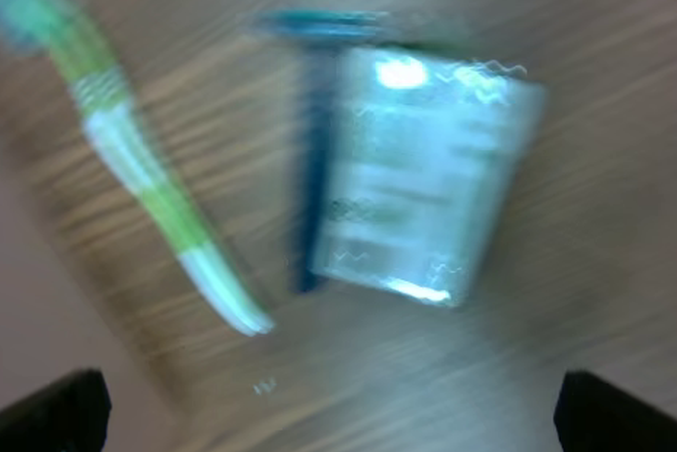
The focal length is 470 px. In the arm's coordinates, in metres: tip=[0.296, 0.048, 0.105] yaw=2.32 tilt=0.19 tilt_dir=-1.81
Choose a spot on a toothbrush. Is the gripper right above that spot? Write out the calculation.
Toothbrush: pixel (35, 19)
Where the gripper would land: (350, 255)
Offset right in the picture: about -0.138 m
Offset up in the picture: about 0.088 m
Picture right, in the arm's axes = (cos(yaw), sin(yaw)) = (cos(2.32), sin(2.32)) = (-0.681, 0.732)
Picture up, in the arm's axes = (-sin(yaw), cos(yaw)) = (-0.732, -0.681)
Move = offset right * picture right + offset up * picture up = -0.138 * (-0.681, 0.732) + 0.088 * (-0.732, -0.681) = (0.030, -0.161) m
New position = tip + move = (0.296, 0.048) + (0.030, -0.161) = (0.326, -0.113) m
Distance to move = sqrt(0.030^2 + (-0.161)^2) = 0.164 m
Lined up (within 0.02 m)? 0.164 >= 0.02, so no
